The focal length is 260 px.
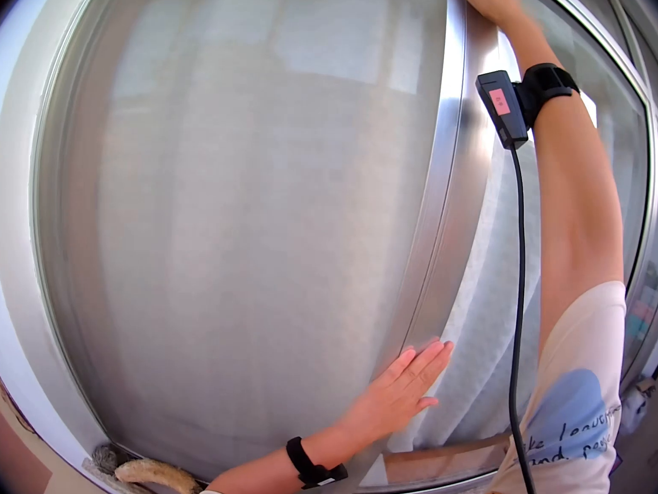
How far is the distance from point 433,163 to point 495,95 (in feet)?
0.308

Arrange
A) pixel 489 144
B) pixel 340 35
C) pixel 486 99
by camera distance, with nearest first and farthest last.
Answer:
pixel 486 99 → pixel 489 144 → pixel 340 35

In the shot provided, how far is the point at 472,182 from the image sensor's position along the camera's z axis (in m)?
0.233

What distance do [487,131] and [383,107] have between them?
20.4cm

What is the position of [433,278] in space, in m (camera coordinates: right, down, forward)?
(0.110, 0.033, 0.260)

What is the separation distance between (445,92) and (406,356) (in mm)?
291

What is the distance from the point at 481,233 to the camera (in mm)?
421

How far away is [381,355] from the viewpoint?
28.9 cm

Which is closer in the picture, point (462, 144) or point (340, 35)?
point (462, 144)

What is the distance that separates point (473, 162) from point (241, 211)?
0.351 meters

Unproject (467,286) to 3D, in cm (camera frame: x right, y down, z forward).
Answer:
(26.7, 7.6, 44.9)

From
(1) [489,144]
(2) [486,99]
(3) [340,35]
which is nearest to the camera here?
(2) [486,99]

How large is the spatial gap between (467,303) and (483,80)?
426 millimetres

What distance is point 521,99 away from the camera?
0.483 ft

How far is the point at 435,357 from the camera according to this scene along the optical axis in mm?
274

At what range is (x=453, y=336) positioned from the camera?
1.591 feet

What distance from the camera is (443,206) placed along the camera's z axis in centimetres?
24.1

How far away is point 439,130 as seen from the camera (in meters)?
0.222

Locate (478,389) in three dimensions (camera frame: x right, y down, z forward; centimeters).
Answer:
(41.5, 39.7, 56.1)

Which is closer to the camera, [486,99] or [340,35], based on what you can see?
[486,99]

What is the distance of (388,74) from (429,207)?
0.896 ft

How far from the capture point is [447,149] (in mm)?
227
